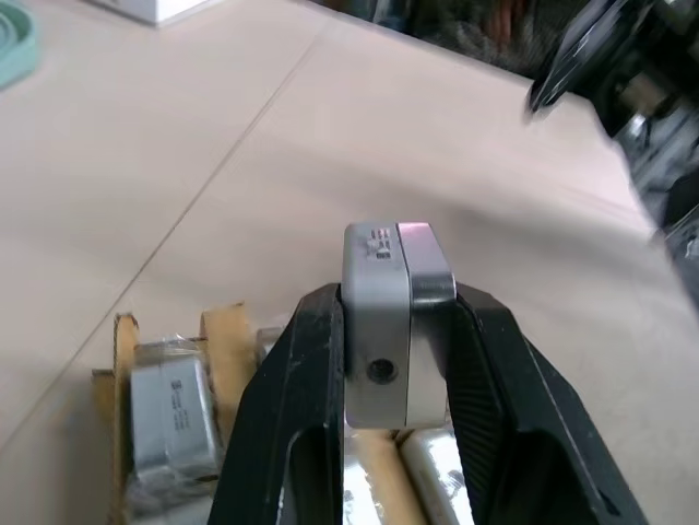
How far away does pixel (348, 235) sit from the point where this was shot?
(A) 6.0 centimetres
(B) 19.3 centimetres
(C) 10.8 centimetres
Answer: C
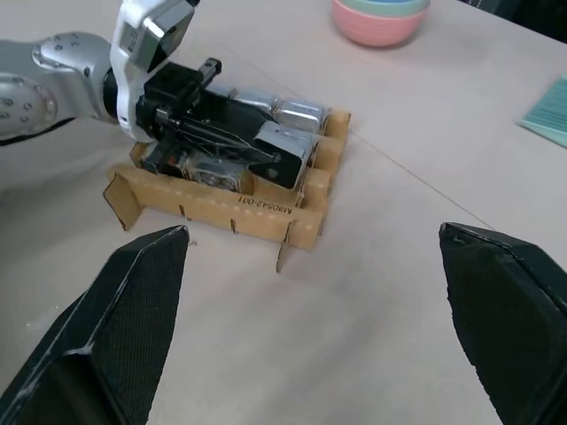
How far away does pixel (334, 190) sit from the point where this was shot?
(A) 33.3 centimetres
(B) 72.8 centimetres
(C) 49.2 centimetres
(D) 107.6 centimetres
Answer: A
